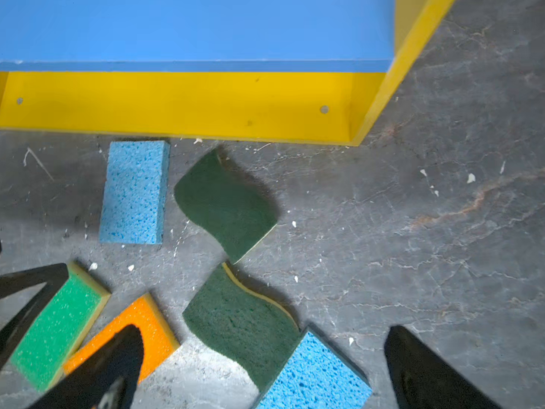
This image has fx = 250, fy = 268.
To grab the green sponge seen at (236, 320) from the side while staying clear of the light blue sponge seen at (137, 168), approach from its left or right side, camera's view? -> right
If this photo were printed on thin paper, held up to a light and viewed from the back, on which side would the blue board seen at (3, 19) be: left or right? -> right
If the robot turned its wrist camera as little as possible so that the orange sponge seen at (142, 314) just slipped out of view, would it turn right or left? -> right
